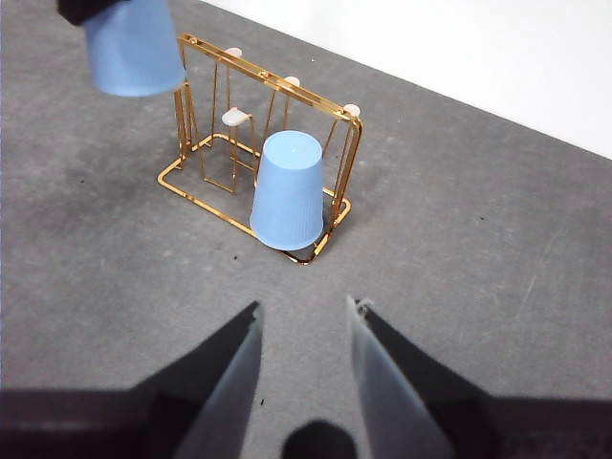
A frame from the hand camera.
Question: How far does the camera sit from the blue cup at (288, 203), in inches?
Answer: 16.2 in from the camera.

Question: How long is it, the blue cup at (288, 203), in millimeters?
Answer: About 124 mm.

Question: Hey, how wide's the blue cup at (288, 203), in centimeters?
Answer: roughly 6.5 cm

